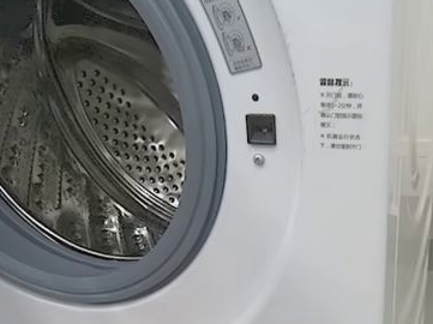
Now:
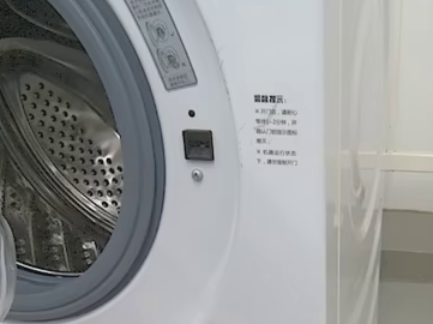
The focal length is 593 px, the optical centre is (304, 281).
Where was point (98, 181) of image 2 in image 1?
[151, 168]
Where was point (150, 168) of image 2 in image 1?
[212, 153]
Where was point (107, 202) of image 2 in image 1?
[159, 188]
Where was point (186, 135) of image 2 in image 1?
[249, 119]
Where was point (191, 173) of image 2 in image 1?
[252, 158]
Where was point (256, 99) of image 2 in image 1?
[321, 82]
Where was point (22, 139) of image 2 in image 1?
[77, 126]
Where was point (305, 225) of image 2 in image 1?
[367, 210]
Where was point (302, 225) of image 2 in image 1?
[364, 210]
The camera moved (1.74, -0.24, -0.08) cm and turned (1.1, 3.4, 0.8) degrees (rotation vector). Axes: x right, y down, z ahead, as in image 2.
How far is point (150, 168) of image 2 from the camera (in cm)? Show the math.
Match in image 1: (212, 153)
Lens distortion: small
With the camera's turn undone = (212, 153) rotated by (-1.1, -3.4, -0.8) degrees = (174, 165)
Parallax in x = 174 - 150 = 24 px
Pixels from centre = 174 - 304 = -130 px
Depth = (focal length * move right - pixels from centre * move ahead) / parallax = (593 * 1.74 - (-130) * (-0.08)) / 24 = (1031.82 - 10.4) / 24 = 1021.42 / 24 = 42.6 cm
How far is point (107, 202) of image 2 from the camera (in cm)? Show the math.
Match in image 1: (159, 188)
Lens distortion: small
With the camera's turn undone = (159, 188) rotated by (-1.1, -3.4, -0.8) degrees = (120, 201)
Parallax in x = 120 - 107 = 13 px
Pixels from centre = 120 - 304 = -184 px
Depth = (focal length * move right - pixels from centre * move ahead) / parallax = (593 * 1.74 - (-184) * (-0.08)) / 13 = (1031.82 - 14.72) / 13 = 1017.1 / 13 = 78.2 cm
